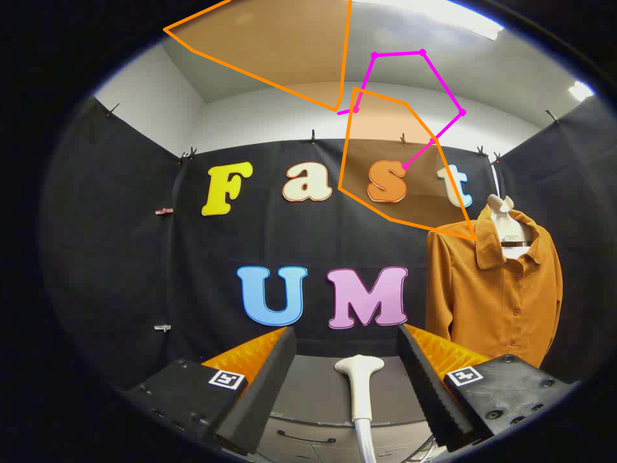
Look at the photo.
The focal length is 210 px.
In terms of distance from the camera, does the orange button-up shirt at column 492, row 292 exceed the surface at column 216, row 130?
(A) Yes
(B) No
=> (B)
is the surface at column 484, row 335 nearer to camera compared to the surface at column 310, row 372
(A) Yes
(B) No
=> (A)
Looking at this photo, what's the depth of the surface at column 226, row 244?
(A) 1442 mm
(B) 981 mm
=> (B)
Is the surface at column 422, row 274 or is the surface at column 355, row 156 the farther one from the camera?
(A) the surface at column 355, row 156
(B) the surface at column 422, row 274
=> (A)
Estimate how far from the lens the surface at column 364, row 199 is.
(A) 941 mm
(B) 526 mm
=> (A)
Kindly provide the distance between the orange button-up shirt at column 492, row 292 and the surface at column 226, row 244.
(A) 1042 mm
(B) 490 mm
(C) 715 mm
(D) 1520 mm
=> (A)
